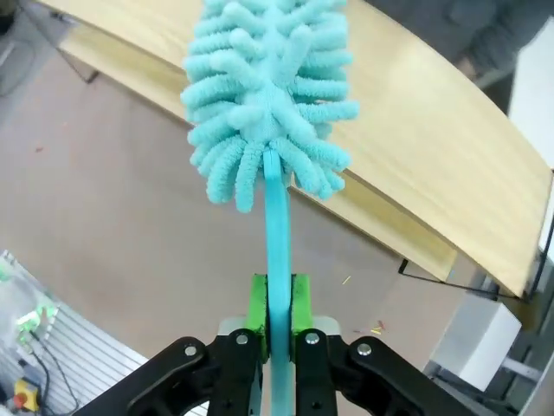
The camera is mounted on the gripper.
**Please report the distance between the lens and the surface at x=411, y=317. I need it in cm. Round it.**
That's 64 cm.

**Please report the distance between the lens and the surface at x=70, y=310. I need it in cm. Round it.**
That's 68 cm.

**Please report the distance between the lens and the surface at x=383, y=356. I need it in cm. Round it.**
That's 9 cm.

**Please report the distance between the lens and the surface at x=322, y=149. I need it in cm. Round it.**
That's 11 cm.

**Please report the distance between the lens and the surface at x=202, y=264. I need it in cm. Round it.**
That's 59 cm.

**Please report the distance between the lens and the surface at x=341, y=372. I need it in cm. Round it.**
That's 9 cm.

